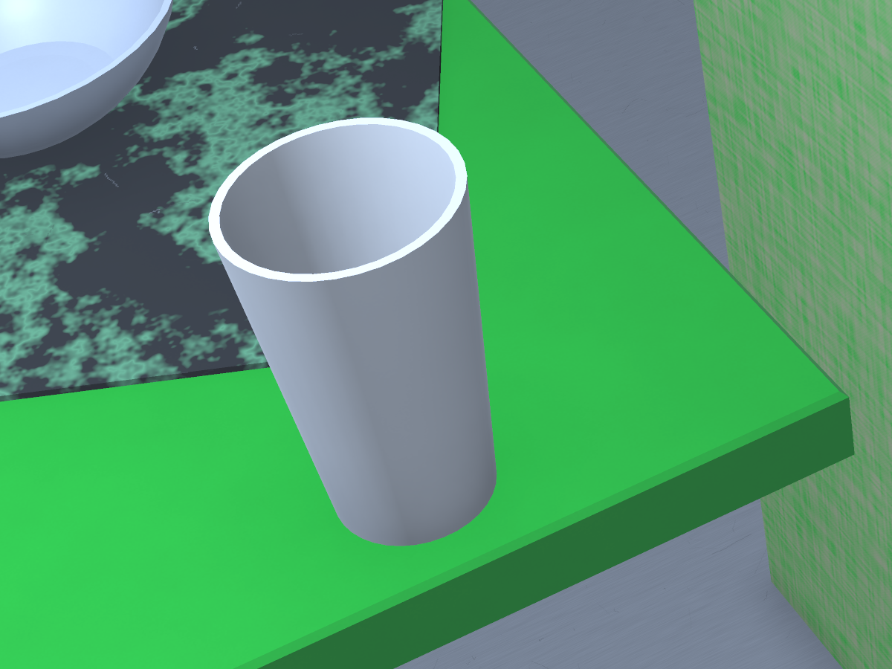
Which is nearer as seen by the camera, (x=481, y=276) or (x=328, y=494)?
(x=328, y=494)

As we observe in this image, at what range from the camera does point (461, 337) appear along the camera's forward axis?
620mm

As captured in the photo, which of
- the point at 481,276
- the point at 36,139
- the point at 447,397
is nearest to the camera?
the point at 447,397

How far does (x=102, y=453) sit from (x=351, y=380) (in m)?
0.14

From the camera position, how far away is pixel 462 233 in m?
0.60

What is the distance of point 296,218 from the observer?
2.116 feet

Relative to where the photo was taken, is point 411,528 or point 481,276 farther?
point 481,276

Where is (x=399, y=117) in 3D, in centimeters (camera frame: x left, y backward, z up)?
(1.7, -82.2, 7.8)

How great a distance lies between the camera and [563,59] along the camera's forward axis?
7.666ft

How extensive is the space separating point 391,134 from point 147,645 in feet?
0.53

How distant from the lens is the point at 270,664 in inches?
25.18

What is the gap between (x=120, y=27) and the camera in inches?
34.74

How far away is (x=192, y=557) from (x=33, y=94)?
0.869 feet

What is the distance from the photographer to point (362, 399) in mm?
616

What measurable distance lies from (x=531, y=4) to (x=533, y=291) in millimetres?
1722

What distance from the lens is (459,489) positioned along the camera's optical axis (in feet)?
2.14

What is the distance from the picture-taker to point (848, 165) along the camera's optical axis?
51.00 inches

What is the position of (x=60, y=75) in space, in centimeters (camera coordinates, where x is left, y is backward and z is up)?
(14.7, -87.7, 9.9)

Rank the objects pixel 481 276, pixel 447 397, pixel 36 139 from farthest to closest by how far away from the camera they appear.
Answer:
pixel 36 139, pixel 481 276, pixel 447 397

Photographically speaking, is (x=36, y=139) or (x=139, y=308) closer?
(x=139, y=308)

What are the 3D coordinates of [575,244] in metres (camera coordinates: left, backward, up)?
(-0.042, -0.752, 0.030)

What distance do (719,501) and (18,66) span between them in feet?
1.17
